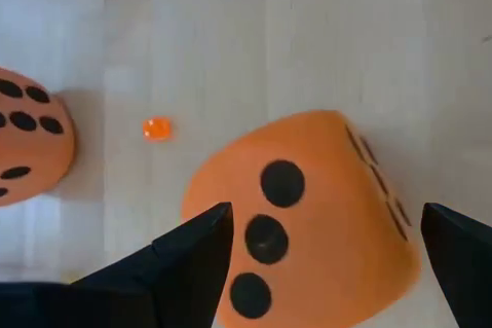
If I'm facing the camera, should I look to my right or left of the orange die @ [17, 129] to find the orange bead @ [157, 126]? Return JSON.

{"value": "left"}

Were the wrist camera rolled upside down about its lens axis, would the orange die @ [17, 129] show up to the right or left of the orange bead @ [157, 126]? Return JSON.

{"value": "right"}

